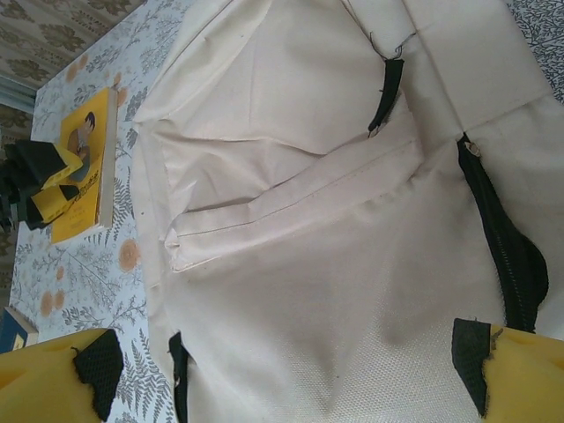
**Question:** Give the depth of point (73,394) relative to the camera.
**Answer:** Estimated at 7.4 cm.

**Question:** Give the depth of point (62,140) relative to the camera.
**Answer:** Estimated at 55.5 cm.

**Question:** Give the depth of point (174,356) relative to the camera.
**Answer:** Estimated at 30.1 cm.

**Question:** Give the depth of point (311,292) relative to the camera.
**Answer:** Estimated at 22.6 cm.

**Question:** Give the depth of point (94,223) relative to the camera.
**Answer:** Estimated at 44.5 cm.

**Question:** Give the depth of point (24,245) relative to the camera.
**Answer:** Estimated at 60.6 cm.

